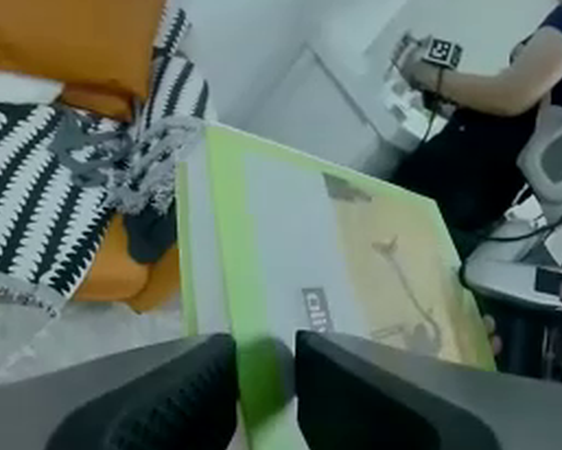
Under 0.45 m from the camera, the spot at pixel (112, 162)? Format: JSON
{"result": false}
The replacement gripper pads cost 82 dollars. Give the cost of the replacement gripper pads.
82 dollars
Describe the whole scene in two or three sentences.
A dark two-fingered gripper reaches toward a flat, green-edged item with a pale and yellowish cover. To the left are orange cushions and a black-and-white patterned textile with grey fringe. At the upper right, a person's arm is near a device bearing a black-and-white square marker.
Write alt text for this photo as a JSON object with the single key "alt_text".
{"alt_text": "A black gripper at the edge of a green-bordered cover, with orange cushions and a black-and-white patterned fabric to the left."}
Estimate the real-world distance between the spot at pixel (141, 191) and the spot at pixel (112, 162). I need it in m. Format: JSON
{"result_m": 0.119}
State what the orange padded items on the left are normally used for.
Resting or sitting on comfortably
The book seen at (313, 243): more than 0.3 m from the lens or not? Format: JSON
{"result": false}
